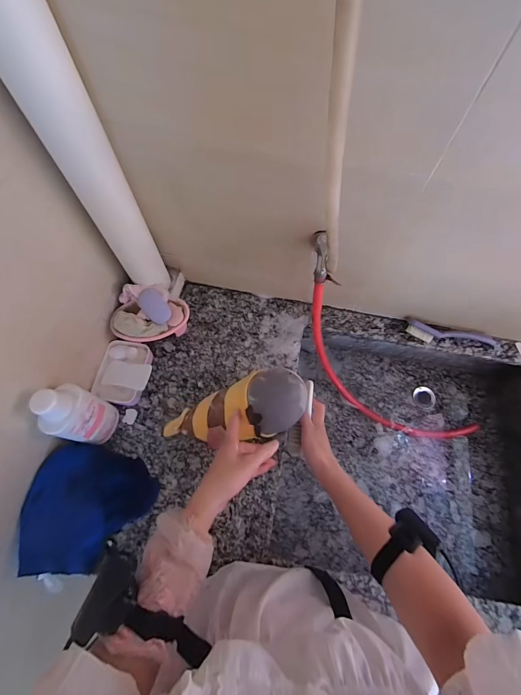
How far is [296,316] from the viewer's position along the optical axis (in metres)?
0.790

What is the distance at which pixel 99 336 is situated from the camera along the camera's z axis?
0.711 metres

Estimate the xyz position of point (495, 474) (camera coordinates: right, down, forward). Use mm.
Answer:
(583, 311, 821)

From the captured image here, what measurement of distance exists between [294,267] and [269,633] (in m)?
0.564

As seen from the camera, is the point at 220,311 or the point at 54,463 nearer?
the point at 54,463

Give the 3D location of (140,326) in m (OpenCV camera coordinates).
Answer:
(-0.239, -0.045, 0.691)

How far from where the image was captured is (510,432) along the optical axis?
2.750 feet

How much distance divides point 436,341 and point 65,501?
805 mm

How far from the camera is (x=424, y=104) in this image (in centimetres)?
36.2

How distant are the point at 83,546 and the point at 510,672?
58.0 centimetres

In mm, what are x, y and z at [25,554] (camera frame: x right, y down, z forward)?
(-358, 313, 558)

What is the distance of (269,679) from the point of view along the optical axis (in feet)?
1.013

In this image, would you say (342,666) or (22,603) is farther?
(22,603)

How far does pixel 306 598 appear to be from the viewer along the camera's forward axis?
0.465m

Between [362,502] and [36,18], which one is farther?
[362,502]

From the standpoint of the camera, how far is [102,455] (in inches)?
25.38

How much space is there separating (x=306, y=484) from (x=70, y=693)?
0.559 meters

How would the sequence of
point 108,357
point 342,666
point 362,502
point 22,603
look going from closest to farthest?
1. point 342,666
2. point 362,502
3. point 22,603
4. point 108,357

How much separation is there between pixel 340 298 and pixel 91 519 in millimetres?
640

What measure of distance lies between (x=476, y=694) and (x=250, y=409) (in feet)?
1.276

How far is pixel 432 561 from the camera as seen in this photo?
0.433m

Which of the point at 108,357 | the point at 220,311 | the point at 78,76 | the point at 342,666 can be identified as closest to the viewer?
the point at 342,666

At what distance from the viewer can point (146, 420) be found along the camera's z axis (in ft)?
2.334
